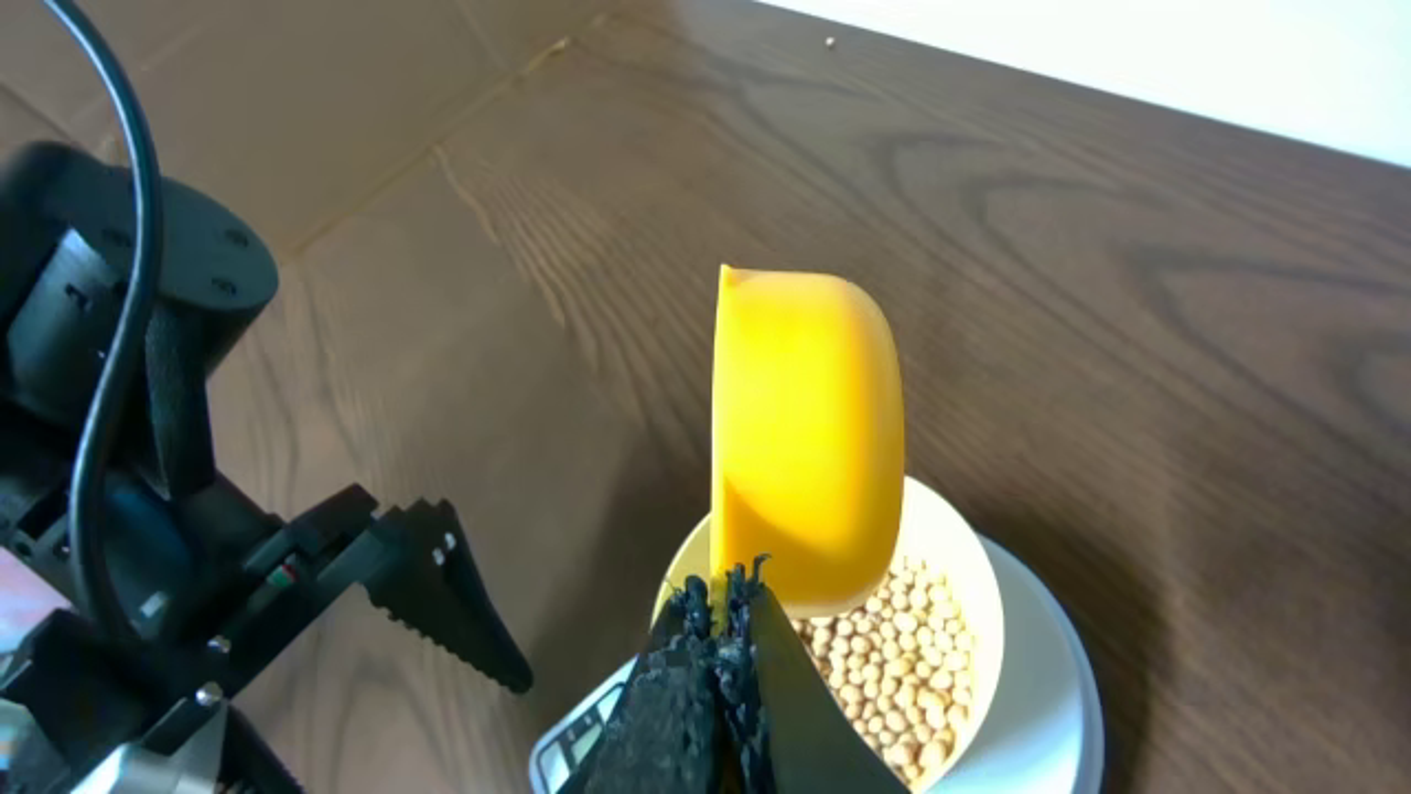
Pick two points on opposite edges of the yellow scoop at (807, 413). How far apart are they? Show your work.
Real size ≈ 5.6 cm
Endpoints: (805, 616), (810, 274)
Size in pixels = √((810 − 805)² + (616 − 274)²) = 342 px
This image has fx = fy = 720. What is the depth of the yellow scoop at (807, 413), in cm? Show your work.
Depth = focal length × real size / size in pixels = 720 × 5.6 / 342 = 11.8 cm
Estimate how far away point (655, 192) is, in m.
0.58
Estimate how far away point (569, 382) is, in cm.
48.4
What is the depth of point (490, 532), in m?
0.43
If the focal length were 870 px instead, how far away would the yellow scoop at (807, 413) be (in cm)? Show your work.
Depth = focal length × real size / size in pixels = 870 × 5.6 / 342 = 14.2 cm
